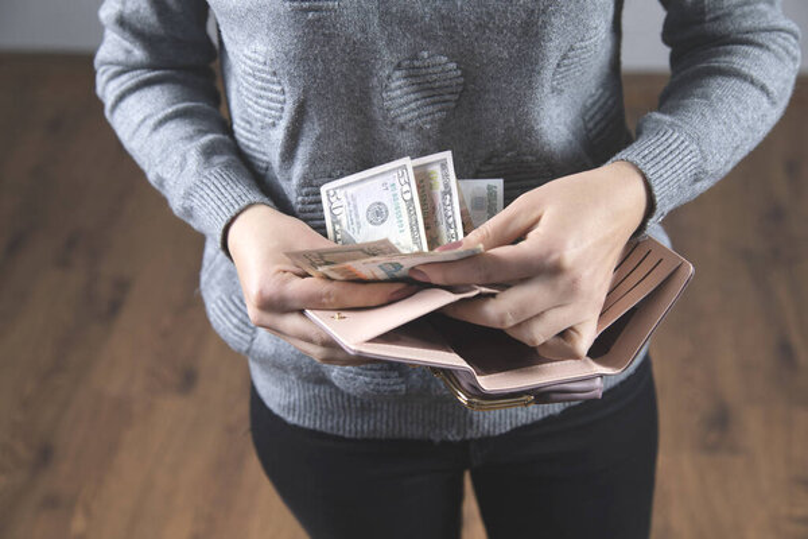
Input: what length is the wallet at (x=505, y=356)
No need to be exact.
Output: around 20cm
